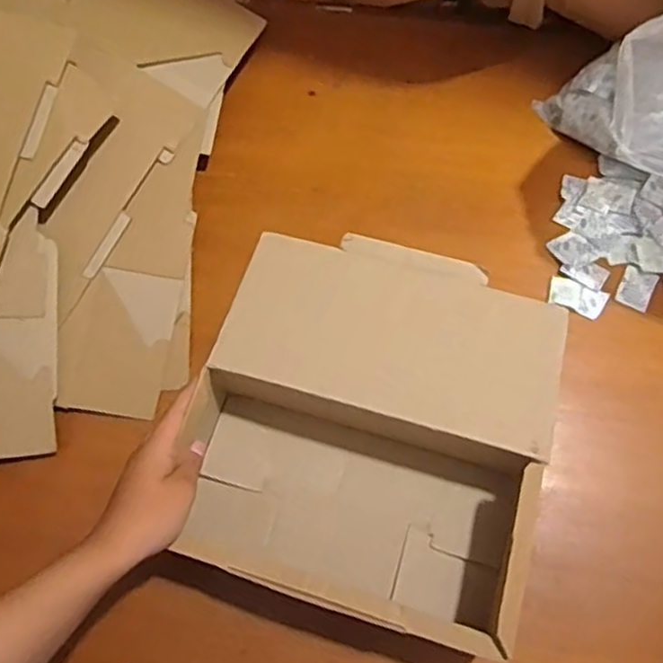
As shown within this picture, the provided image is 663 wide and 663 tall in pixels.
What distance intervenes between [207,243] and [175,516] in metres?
0.28

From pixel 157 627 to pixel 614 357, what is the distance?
1.489 ft

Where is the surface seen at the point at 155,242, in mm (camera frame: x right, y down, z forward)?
(-170, -86, 646)

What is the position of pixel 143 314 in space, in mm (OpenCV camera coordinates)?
(-177, -16, 632)

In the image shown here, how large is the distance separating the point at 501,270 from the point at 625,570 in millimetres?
279

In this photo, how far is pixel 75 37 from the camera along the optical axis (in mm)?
633

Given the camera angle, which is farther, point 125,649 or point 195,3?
point 195,3

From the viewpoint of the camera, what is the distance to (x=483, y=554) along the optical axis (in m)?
0.57

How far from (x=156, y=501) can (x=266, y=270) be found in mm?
207

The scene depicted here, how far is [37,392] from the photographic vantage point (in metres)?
0.59

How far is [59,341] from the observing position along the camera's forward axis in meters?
0.61

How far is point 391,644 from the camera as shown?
560mm

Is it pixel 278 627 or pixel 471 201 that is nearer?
pixel 278 627

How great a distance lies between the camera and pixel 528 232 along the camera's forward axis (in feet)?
2.20

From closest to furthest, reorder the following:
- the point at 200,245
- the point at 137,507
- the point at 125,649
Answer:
the point at 137,507 → the point at 125,649 → the point at 200,245

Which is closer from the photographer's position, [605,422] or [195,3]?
[605,422]

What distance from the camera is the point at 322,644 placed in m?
0.56

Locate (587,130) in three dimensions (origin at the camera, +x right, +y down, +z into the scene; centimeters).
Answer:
(24.9, -19.6, 66.7)

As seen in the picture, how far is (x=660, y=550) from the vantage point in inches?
22.26

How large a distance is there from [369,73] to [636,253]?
33.6 centimetres

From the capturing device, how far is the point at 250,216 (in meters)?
0.67

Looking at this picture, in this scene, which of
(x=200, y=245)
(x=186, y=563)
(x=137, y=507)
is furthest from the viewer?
(x=200, y=245)

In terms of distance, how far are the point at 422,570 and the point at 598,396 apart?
215mm
